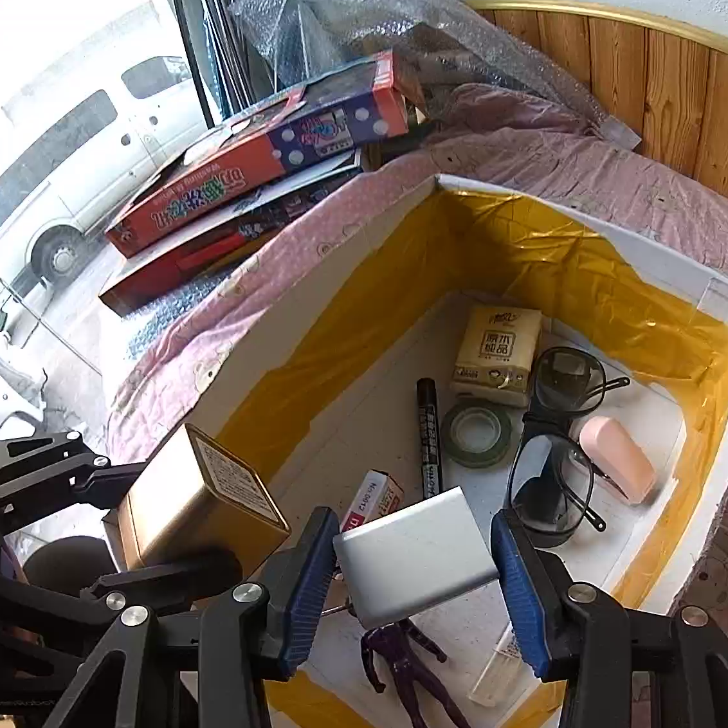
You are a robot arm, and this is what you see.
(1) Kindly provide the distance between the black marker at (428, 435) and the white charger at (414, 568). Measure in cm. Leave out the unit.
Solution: 16.2
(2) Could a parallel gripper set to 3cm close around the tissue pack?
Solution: no
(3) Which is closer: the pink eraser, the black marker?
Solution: pink eraser
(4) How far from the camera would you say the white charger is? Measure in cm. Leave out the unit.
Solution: 10.4
